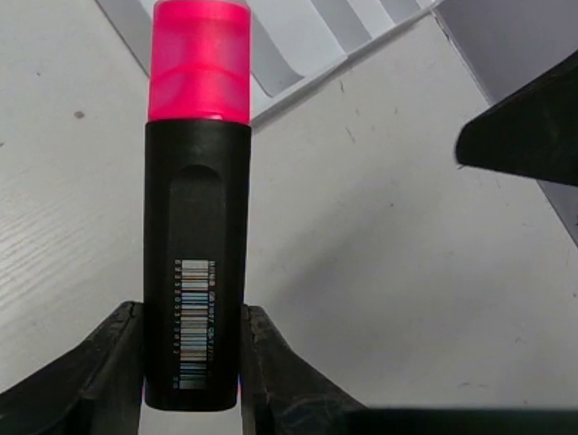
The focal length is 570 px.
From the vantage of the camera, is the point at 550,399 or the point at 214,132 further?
the point at 550,399

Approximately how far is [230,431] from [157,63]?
0.281 m

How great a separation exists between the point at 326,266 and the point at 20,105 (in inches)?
9.71

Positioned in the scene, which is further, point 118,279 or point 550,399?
point 550,399

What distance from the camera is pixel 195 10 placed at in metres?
0.144

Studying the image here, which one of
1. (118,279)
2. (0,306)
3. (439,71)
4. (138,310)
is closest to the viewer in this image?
(138,310)

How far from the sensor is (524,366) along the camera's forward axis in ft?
1.745

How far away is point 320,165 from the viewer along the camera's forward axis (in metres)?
0.466

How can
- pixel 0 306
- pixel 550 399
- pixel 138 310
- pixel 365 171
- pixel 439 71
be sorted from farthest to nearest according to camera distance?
1. pixel 439 71
2. pixel 550 399
3. pixel 365 171
4. pixel 0 306
5. pixel 138 310

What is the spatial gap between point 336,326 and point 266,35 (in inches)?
8.75

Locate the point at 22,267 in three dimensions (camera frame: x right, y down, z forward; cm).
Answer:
(-15.9, 2.9, 31.8)

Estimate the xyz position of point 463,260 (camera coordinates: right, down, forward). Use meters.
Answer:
(0.155, 0.039, 0.527)

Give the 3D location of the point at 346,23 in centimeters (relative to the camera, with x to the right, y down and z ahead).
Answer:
(4.7, -16.4, 49.9)

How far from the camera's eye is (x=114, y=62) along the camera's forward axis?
1.278 ft

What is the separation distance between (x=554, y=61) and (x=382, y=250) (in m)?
0.292

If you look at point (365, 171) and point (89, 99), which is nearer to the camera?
point (89, 99)

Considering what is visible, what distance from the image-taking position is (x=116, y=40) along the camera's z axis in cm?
39.5

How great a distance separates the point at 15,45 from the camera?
353 millimetres

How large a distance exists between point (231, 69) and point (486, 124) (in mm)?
92

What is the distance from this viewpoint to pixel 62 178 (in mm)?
346

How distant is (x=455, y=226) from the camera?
0.534m

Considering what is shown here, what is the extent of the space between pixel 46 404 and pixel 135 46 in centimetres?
35.7

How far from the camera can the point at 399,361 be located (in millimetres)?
455
